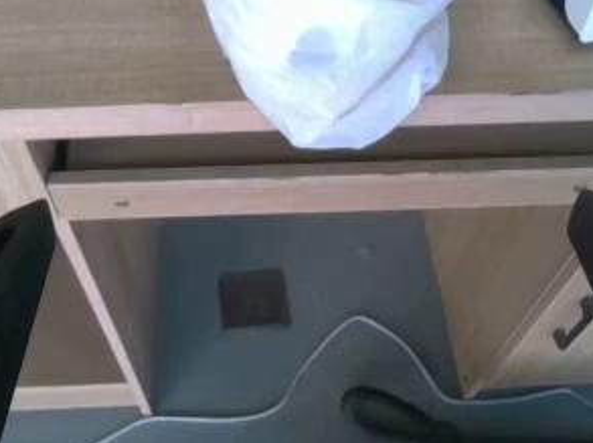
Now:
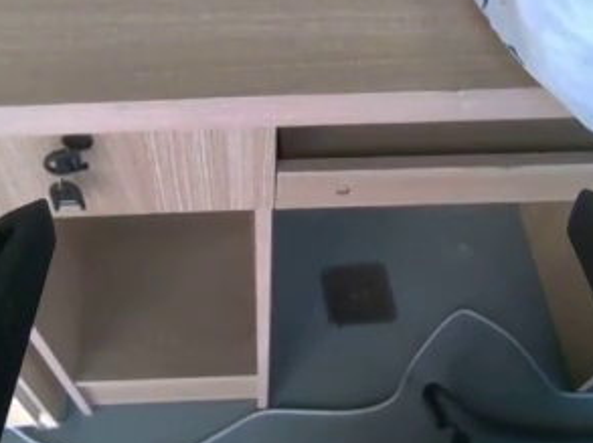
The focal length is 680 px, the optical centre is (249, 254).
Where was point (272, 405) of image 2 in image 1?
[156, 412]
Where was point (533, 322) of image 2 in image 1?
[427, 328]
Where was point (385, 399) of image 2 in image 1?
[272, 406]
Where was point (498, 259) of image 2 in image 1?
[398, 265]
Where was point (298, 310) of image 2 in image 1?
[193, 316]
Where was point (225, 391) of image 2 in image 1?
[98, 399]
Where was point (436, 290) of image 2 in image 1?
[333, 296]
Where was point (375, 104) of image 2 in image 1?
[104, 117]
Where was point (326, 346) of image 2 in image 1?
[217, 353]
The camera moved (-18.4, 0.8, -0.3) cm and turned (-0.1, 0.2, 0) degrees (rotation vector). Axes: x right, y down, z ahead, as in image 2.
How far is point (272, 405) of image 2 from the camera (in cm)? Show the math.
Match in image 1: (156, 412)
Lens distortion: small
Corrected for the turn = (156, 412) rotated by (0.1, -0.2, 0) degrees = (154, 411)
Parallax in x = 154 - 272 = -118 px
Pixels from centre = 154 - 249 = -95 px
Depth = (focal length * move right - pixels from centre * move ahead) / parallax = (680 * (-18.4) - (-95) * (-0.3)) / (-118) = (-12512 - 28.5) / (-118) = -12540.5 / (-118) = 106.3 cm
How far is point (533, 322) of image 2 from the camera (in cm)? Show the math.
Match in image 1: (427, 328)
Lens distortion: small
Corrected for the turn = (427, 328) rotated by (0.1, -0.2, 0) degrees = (424, 327)
Parallax in x = 424 - 533 = -109 px
Pixels from centre = 424 - 249 = 175 px
Depth = (focal length * move right - pixels from centre * move ahead) / parallax = (680 * (-18.4) - 175 * (-0.3)) / (-109) = (-12512 - (-52.5)) / (-109) = -12459.5 / (-109) = 114.3 cm
